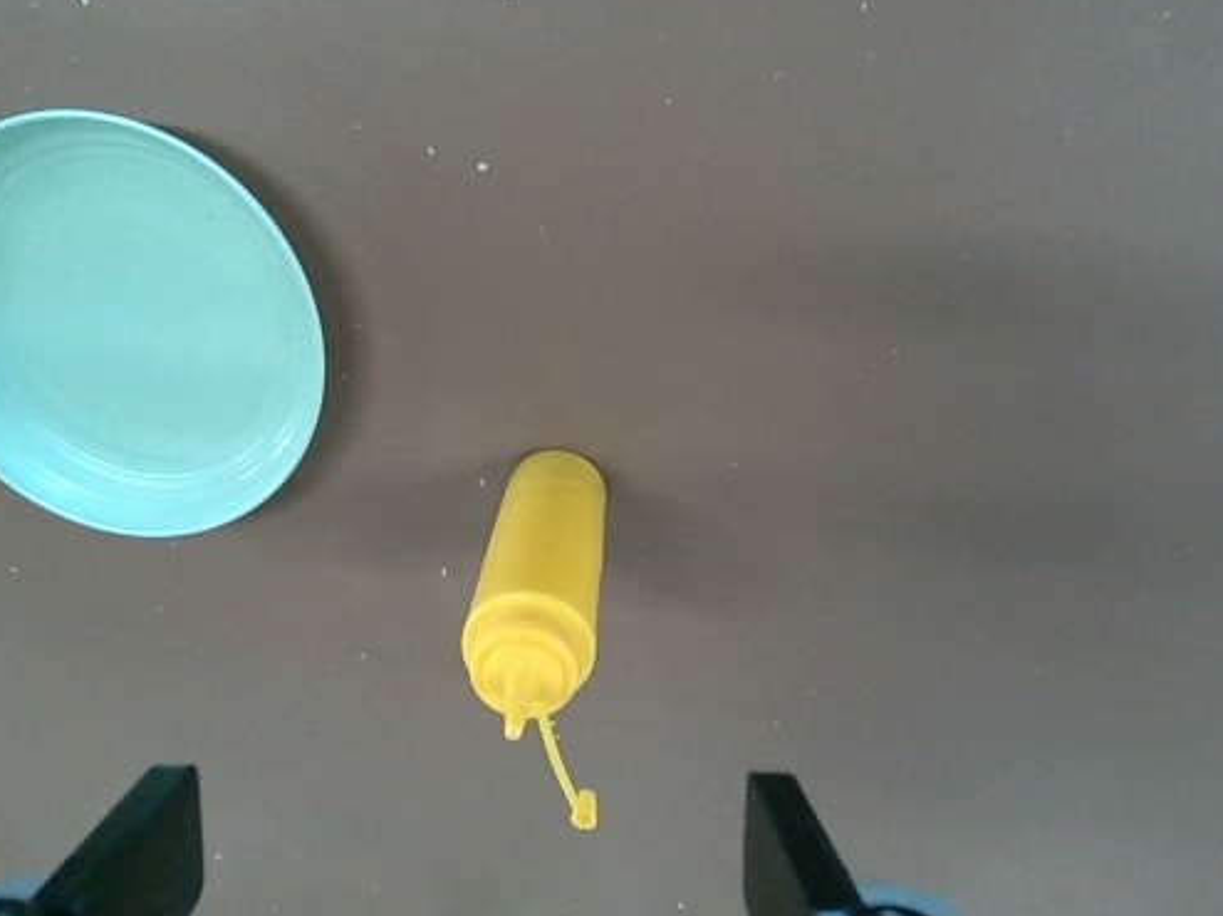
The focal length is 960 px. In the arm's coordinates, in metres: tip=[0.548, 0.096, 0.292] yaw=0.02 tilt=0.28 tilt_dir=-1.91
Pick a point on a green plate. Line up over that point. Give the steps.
Green plate: pixel (107, 305)
Going straight down, the gripper lands at: (579, 339)
Gap right in the image ≈ -0.223 m
Gap up in the image ≈ 0.013 m
Image right, in the arm's axes = (cos(yaw), sin(yaw)) = (cos(0.02), sin(0.02)) = (1.000, 0.020)
Image up, in the arm's axes = (-sin(yaw), cos(yaw)) = (-0.020, 1.000)
Move = gap right × image right + gap up × image up = -0.223 × (1.000, 0.020) + 0.013 × (-0.020, 1.000) = (-0.223, 0.009) m
Target = tip + move = (0.548, 0.096) + (-0.223, 0.009) = (0.325, 0.105) m
Length of the move = √((-0.223)² + 0.009²) = 0.223 m
Already lined up (within 0.02 m)? 0.223 ≥ 0.02, so no
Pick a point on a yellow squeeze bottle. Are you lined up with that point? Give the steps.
Yellow squeeze bottle: pixel (535, 597)
Going straight down, the gripper lands at: (579, 339)
Gap right in the image ≈ -0.008 m
Gap up in the image ≈ -0.056 m
Image right, in the arm's axes = (cos(yaw), sin(yaw)) = (cos(0.02), sin(0.02)) = (1.000, 0.020)
Image up, in the arm's axes = (-sin(yaw), cos(yaw)) = (-0.020, 1.000)
Move = gap right × image right + gap up × image up = -0.008 × (1.000, 0.020) + (-0.056) × (-0.020, 1.000) = (-0.007, -0.056) m
Target = tip + move = (0.548, 0.096) + (-0.007, -0.056) = (0.541, 0.040) m
Length of the move = √((-0.007)² + (-0.056)²) = 0.056 m
Lined up (within 0.02 m)? 0.056 ≥ 0.02, so no
